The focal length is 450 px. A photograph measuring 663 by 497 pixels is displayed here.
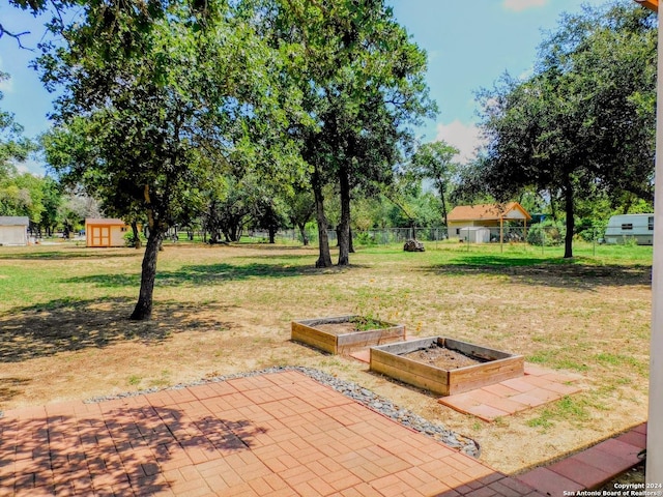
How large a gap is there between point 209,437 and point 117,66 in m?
6.06

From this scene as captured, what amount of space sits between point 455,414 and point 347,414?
98cm

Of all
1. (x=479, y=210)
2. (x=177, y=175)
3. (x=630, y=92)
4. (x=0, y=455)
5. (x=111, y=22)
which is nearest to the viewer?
(x=0, y=455)

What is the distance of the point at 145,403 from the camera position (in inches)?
169

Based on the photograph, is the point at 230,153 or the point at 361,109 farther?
the point at 361,109

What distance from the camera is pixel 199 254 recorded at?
2836 centimetres

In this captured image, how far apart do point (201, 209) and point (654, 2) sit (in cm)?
772

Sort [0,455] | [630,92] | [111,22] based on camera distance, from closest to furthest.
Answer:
[0,455]
[111,22]
[630,92]

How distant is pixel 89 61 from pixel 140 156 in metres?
1.60

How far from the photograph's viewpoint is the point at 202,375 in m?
5.23

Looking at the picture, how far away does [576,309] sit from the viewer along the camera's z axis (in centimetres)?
909

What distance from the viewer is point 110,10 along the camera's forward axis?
434 cm

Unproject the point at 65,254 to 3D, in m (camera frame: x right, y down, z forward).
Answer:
(-16.89, 0.36, 28.30)

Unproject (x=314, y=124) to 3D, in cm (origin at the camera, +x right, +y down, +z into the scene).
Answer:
(-41, -298, 1070)

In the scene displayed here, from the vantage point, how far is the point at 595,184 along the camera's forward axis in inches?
701

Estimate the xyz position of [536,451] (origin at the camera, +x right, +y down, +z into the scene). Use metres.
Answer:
(1.53, 1.52, 3.32)

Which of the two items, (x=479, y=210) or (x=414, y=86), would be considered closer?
(x=414, y=86)

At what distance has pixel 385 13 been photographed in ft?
15.1

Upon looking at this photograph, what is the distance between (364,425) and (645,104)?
12.7 metres

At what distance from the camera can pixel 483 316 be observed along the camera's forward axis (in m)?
8.50

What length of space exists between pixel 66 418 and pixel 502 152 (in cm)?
1638

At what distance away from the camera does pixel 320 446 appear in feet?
11.3

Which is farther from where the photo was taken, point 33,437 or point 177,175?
point 177,175
